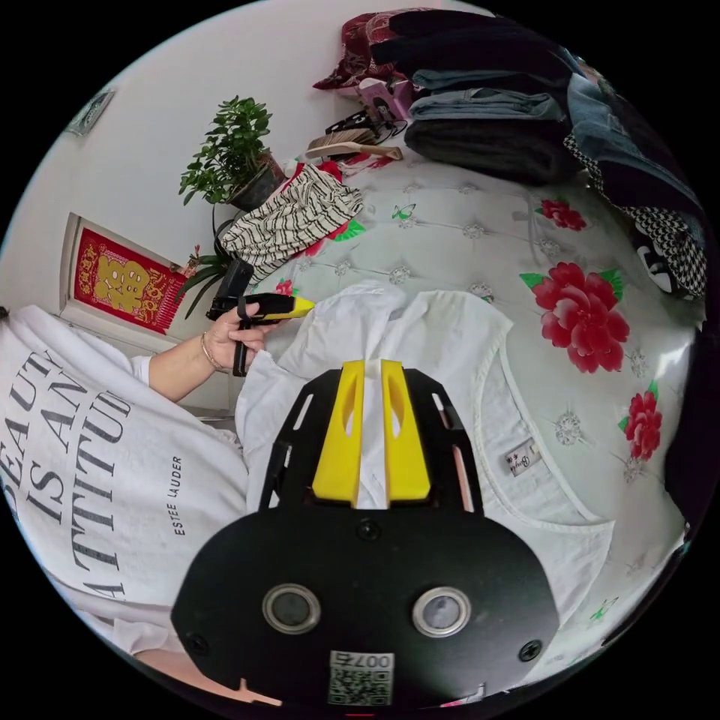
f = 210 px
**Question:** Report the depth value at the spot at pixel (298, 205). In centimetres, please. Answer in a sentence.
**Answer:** The camera is separated from the spot at pixel (298, 205) by 36.7 cm.

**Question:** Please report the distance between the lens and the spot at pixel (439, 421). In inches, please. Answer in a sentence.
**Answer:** The distance from the camera to the spot at pixel (439, 421) is 3.1 in.

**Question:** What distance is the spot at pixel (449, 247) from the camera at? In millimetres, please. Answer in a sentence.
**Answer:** Looking through the camera, the spot at pixel (449, 247) is about 232 mm away.

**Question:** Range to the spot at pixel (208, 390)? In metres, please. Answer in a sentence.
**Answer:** Relative to the camera, the spot at pixel (208, 390) sits at a depth of 1.429 m.

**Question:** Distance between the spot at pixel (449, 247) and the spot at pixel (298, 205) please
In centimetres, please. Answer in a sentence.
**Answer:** The spot at pixel (298, 205) lies at a distance from the spot at pixel (449, 247) of about 34.9 cm.

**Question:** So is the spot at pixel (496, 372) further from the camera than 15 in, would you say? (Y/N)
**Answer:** N

